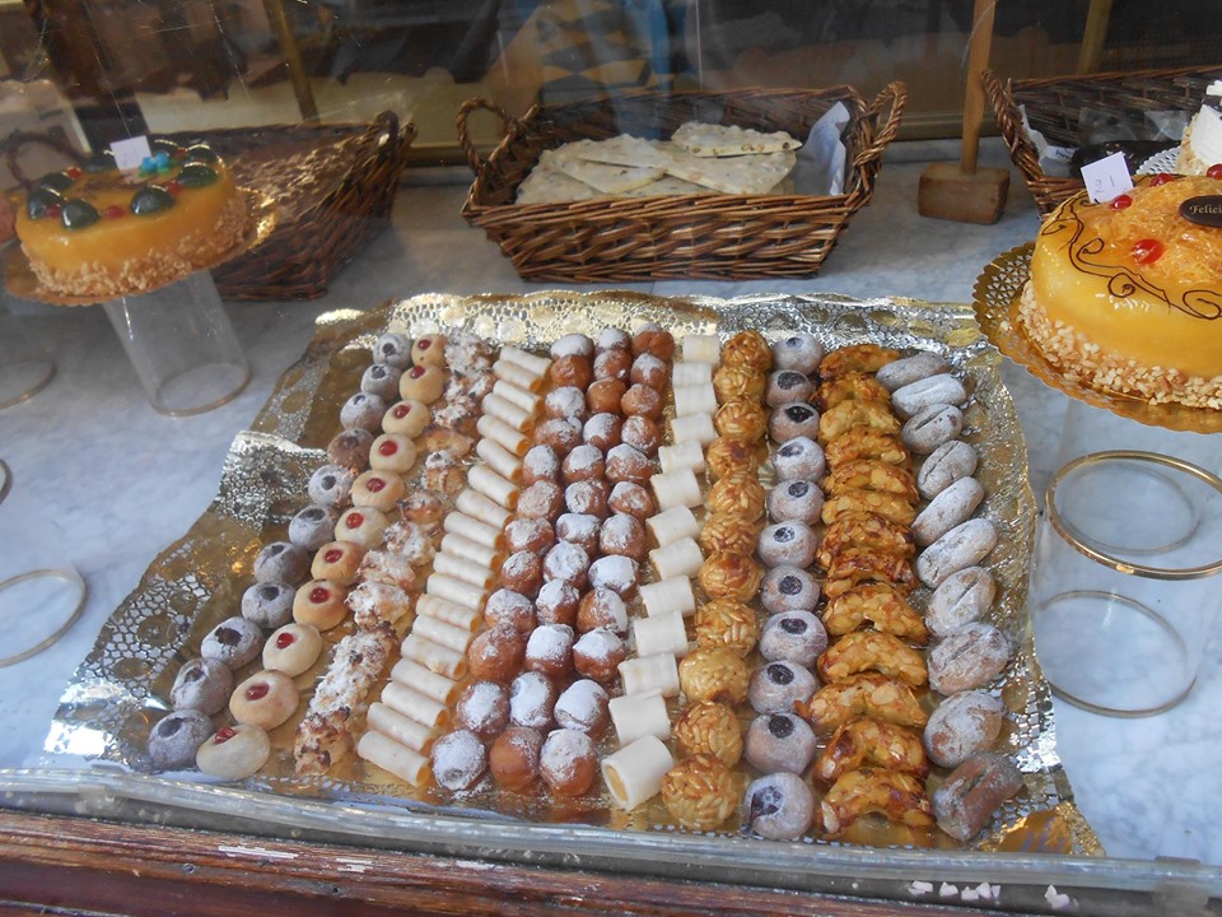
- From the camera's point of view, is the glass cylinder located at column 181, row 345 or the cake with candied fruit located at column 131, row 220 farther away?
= glass cylinder
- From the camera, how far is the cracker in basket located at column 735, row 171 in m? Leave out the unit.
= 1.29
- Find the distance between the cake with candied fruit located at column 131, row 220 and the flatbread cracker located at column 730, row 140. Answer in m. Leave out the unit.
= 0.55
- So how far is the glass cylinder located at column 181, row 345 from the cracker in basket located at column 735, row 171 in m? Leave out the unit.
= 0.54
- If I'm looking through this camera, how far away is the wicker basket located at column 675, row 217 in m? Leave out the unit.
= 1.23
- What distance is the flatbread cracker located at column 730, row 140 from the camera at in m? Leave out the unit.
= 1.32
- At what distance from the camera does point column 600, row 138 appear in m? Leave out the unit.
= 1.39
